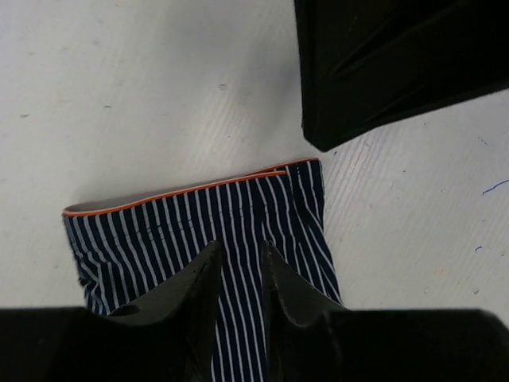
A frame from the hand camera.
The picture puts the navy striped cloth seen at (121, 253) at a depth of 19.3 centimetres.
